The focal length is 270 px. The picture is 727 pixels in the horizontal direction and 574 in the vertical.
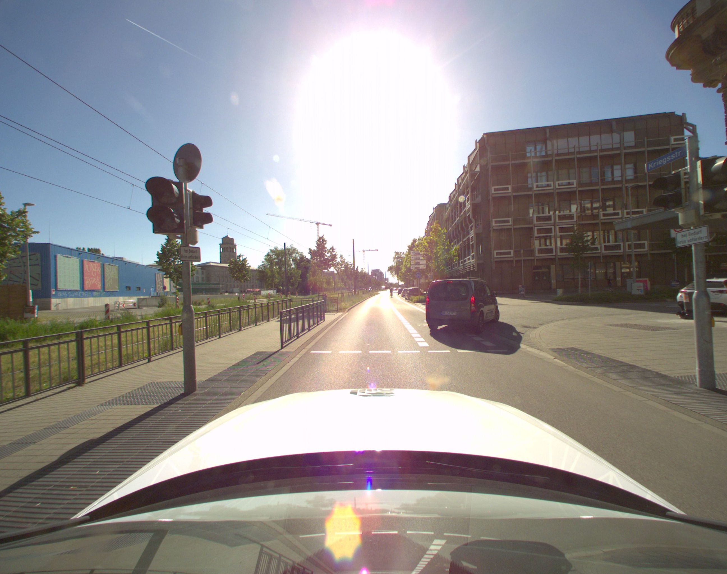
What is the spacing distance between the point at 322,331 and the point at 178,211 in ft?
20.3

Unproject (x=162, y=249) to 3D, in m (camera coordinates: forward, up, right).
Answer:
(20.07, 2.61, -15.22)

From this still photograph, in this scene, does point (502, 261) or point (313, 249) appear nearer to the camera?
point (313, 249)

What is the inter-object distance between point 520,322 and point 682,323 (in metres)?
4.47

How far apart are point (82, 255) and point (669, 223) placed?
5932 centimetres

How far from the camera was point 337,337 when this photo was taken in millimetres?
8307

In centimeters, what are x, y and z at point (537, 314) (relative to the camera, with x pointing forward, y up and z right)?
(1295, -138, 804)

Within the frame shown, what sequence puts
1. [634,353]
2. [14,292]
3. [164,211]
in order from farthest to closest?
1. [14,292]
2. [634,353]
3. [164,211]

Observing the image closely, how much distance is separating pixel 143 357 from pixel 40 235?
10.4m

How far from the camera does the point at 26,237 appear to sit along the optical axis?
11.3m

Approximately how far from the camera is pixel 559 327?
923 centimetres

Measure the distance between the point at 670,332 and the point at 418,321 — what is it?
24.7 feet

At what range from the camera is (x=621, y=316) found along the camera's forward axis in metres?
11.3

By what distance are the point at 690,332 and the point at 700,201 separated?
3.32 metres

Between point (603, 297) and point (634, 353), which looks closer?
point (634, 353)

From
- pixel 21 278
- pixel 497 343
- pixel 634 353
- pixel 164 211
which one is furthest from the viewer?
pixel 21 278

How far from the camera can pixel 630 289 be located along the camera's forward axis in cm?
2267

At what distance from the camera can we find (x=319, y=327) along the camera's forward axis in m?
10.3

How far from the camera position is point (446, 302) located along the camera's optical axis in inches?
346

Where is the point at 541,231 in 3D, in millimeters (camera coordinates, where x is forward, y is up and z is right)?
(34583, 6749, 22017)

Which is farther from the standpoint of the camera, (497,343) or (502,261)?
(502,261)

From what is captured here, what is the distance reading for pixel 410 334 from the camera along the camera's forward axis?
863 centimetres

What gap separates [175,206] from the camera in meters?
3.87
